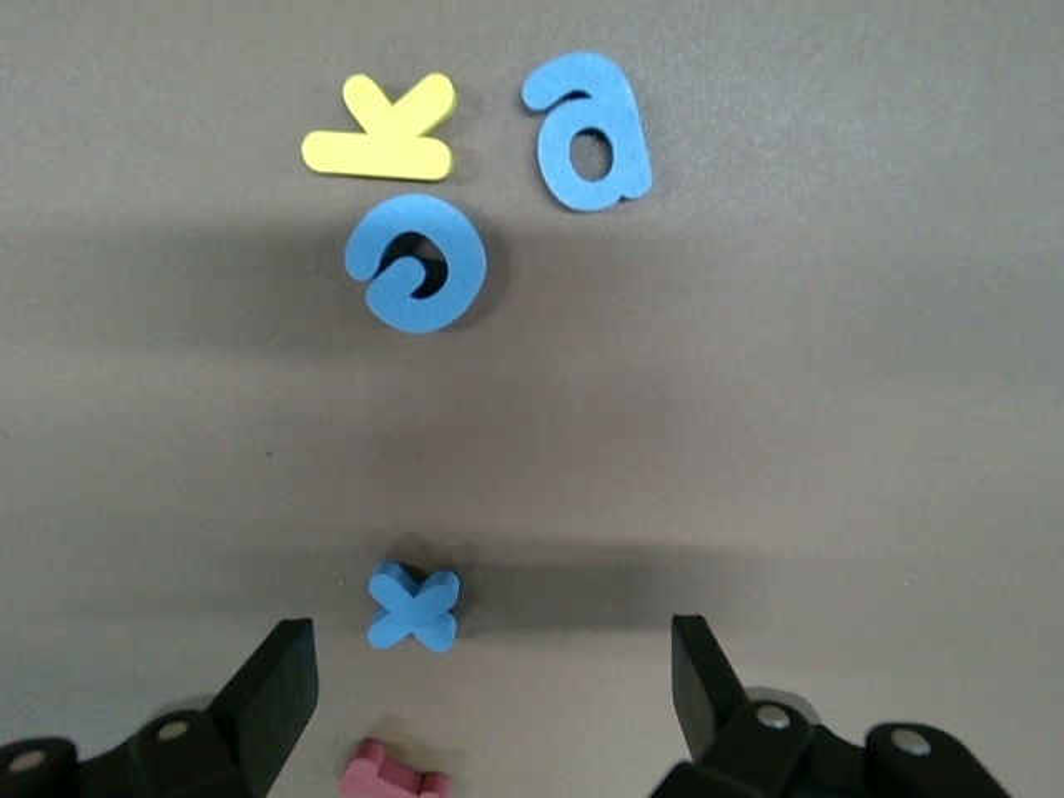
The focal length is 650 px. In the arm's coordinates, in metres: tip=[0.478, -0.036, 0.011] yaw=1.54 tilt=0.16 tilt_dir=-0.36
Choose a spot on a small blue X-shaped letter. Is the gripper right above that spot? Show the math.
Small blue X-shaped letter: at (411, 605)
Going straight down, the gripper lands at: (500, 594)
Gap right in the picture ≈ -0.024 m
Gap up in the picture ≈ 0.000 m
Picture right, in the arm's axes = (cos(yaw), sin(yaw)) = (cos(1.54), sin(1.54)) = (0.031, 1.000)
Picture up, in the arm's axes = (-sin(yaw), cos(yaw)) = (-1.000, 0.031)
Move = gap right × picture right + gap up × picture up = -0.024 × (0.031, 1.000) + 0.000 × (-1.000, 0.031) = (-0.001, -0.024) m
New position = tip + move = (0.478, -0.036) + (-0.001, -0.024) = (0.477, -0.060) m
Distance to move = √((-0.001)² + (-0.024)²) = 0.024 m
Lined up (within 0.02 m)? 0.024 ≥ 0.02, so no
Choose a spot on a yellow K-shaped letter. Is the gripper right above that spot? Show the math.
Yellow K-shaped letter: at (383, 132)
Going straight down, the gripper lands at: (500, 594)
Gap right in the picture ≈ -0.023 m
Gap up in the picture ≈ 0.121 m
Picture right, in the arm's axes = (cos(yaw), sin(yaw)) = (cos(1.54), sin(1.54)) = (0.031, 1.000)
Picture up, in the arm's axes = (-sin(yaw), cos(yaw)) = (-1.000, 0.031)
Move = gap right × picture right + gap up × picture up = -0.023 × (0.031, 1.000) + 0.121 × (-1.000, 0.031) = (-0.122, -0.019) m
New position = tip + move = (0.478, -0.036) + (-0.122, -0.019) = (0.356, -0.055) m
Distance to move = √((-0.122)² + (-0.019)²) = 0.123 m
Lined up (within 0.02 m)? 0.123 ≥ 0.02, so no
